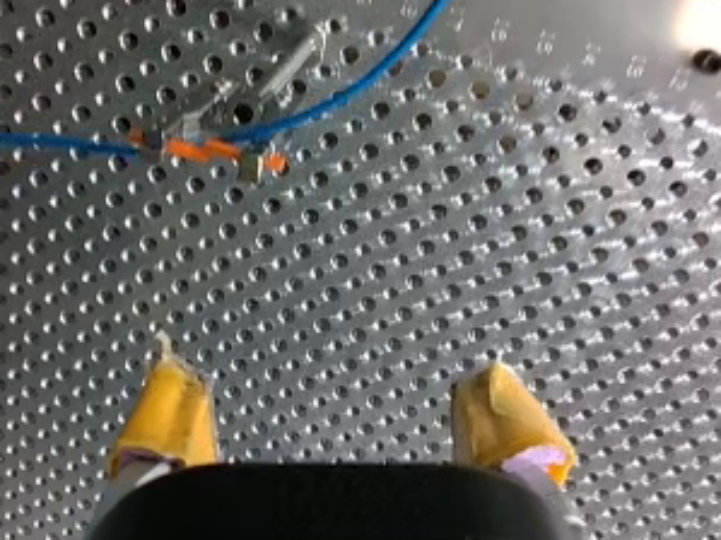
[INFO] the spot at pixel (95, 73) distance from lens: 34.0 centimetres
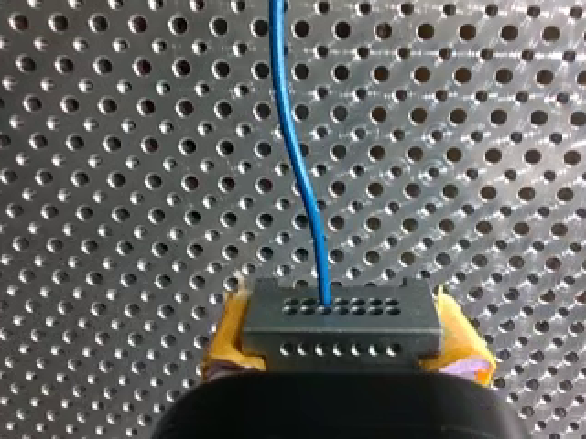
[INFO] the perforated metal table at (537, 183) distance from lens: 28.3 centimetres
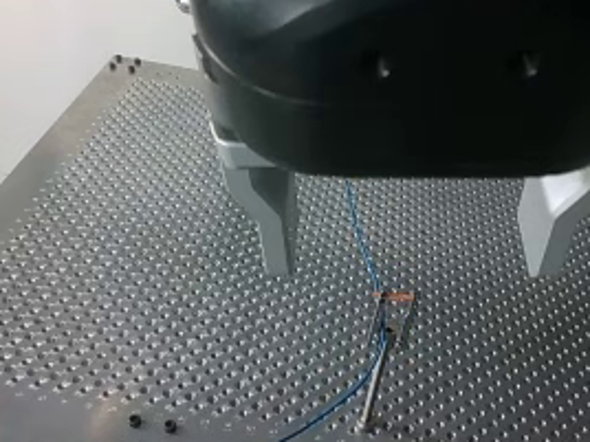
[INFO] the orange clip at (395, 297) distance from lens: 71.8 centimetres
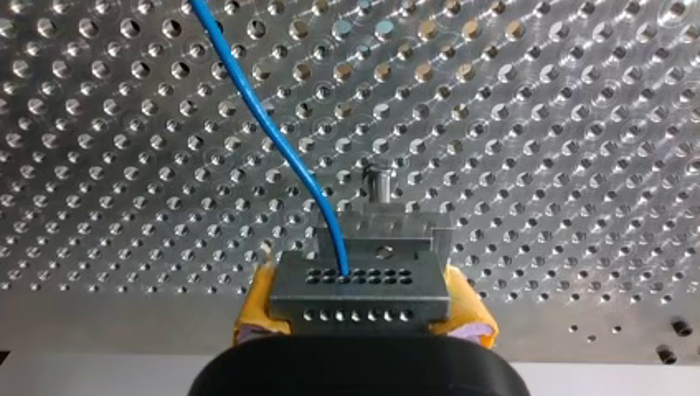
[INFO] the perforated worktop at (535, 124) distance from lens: 26.0 centimetres
